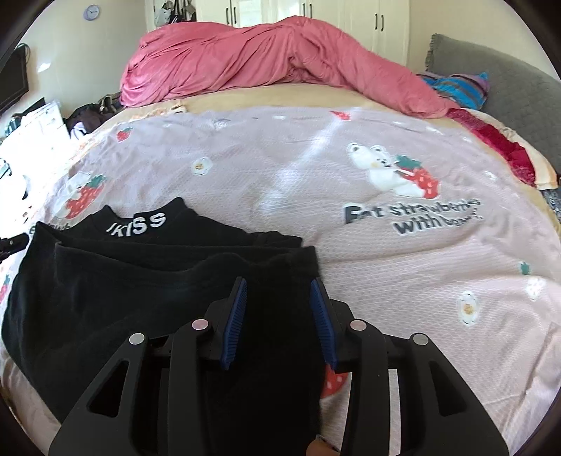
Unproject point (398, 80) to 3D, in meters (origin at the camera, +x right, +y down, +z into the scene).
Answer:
(0.463, -0.581, 0.585)

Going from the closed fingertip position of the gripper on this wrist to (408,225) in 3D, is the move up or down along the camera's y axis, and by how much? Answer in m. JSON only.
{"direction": "up", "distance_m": 0.043}

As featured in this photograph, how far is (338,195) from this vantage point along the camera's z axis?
0.245 m

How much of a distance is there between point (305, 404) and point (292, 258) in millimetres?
106

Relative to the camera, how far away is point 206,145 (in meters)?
0.348

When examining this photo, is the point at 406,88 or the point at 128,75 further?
the point at 128,75

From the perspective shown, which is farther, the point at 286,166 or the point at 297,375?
the point at 286,166

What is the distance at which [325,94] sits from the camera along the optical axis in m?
0.686

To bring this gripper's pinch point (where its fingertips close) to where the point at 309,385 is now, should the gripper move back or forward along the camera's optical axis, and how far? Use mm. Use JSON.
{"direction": "back", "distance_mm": 19}

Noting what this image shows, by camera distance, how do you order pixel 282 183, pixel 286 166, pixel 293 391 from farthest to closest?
pixel 286 166, pixel 282 183, pixel 293 391

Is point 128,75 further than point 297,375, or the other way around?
point 128,75

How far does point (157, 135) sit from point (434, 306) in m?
0.566

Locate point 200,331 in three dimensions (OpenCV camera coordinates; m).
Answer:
(-0.029, 0.038, 0.070)

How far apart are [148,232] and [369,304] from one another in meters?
0.229

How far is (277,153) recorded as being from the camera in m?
0.316

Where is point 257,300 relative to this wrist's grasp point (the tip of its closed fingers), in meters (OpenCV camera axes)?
(-0.016, 0.012, 0.014)

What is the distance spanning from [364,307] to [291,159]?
0.752 feet

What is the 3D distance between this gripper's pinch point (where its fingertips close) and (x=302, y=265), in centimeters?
3.5

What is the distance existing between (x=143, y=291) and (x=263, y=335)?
11.2 cm

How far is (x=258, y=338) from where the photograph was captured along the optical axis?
5.07 inches

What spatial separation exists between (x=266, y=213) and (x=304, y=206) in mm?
42

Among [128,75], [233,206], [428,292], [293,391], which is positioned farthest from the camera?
[128,75]

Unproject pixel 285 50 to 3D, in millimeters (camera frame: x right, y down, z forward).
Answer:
(30, -812, 720)

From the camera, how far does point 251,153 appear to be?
0.319 metres

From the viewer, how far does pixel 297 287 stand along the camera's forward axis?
0.487 ft

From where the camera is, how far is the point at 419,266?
0.174 metres

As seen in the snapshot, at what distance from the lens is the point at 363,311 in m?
0.153
